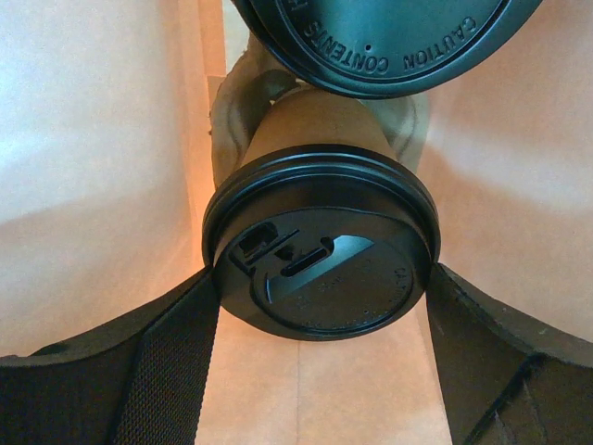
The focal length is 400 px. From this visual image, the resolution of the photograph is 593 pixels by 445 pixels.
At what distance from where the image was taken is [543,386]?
2.61 inches

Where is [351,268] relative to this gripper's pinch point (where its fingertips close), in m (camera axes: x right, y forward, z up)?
(0.008, -0.020, 0.005)

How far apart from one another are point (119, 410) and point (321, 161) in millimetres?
81

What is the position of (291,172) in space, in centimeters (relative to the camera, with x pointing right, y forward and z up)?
(-0.1, 12.2, 1.5)

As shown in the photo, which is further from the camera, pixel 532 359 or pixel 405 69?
pixel 405 69

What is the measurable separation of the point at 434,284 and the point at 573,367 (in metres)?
0.076

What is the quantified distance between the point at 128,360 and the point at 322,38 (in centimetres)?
10.5

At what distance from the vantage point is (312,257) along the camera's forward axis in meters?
0.126

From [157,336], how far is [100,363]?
0.022 metres

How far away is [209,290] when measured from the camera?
0.134 m

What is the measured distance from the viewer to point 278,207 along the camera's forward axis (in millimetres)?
118

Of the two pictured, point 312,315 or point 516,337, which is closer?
point 516,337

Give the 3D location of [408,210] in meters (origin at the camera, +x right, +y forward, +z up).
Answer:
(0.036, 0.126, 0.004)

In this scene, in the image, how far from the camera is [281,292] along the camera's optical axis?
134 mm

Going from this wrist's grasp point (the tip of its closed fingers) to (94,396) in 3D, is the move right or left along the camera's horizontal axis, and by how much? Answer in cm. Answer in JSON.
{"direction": "left", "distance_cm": 4.3}

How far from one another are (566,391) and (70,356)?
0.081m

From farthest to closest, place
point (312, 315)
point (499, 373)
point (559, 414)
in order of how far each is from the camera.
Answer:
1. point (312, 315)
2. point (499, 373)
3. point (559, 414)

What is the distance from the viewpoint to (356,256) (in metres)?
0.126

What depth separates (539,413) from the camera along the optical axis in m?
0.068

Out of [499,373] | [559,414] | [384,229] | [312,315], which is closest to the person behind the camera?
[559,414]

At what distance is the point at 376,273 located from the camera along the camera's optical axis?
0.130 meters

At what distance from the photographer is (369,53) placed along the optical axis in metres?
0.127

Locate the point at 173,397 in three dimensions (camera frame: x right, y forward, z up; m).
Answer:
(-0.031, 0.102, -0.044)

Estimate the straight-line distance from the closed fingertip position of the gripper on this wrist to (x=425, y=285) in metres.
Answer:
0.037

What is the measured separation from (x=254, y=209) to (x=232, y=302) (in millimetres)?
37

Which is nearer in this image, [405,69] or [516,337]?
[516,337]
